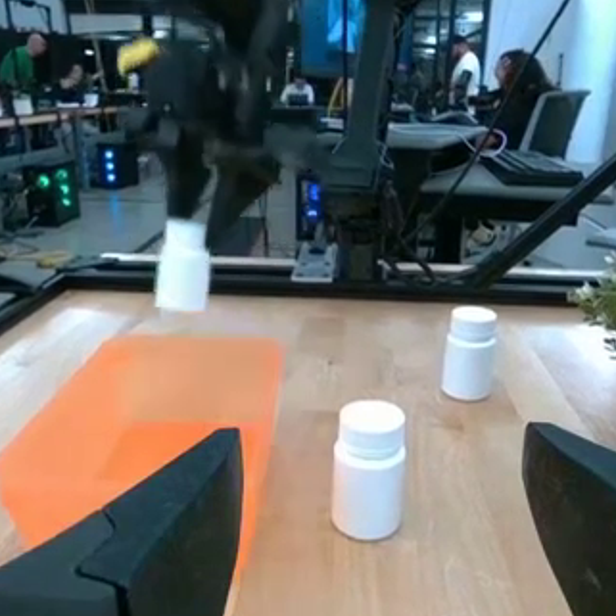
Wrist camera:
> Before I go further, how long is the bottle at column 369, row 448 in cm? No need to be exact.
8
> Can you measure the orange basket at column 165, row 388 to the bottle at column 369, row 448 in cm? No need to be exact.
19
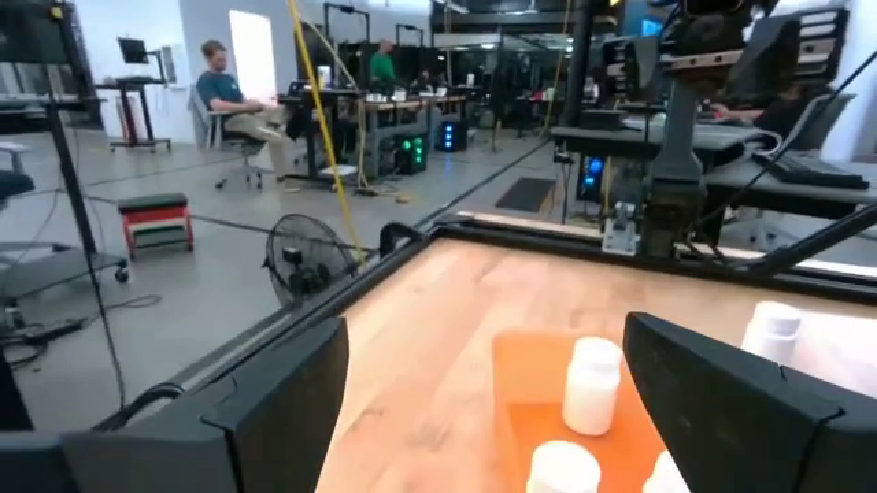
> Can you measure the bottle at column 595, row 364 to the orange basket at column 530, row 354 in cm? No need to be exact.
6
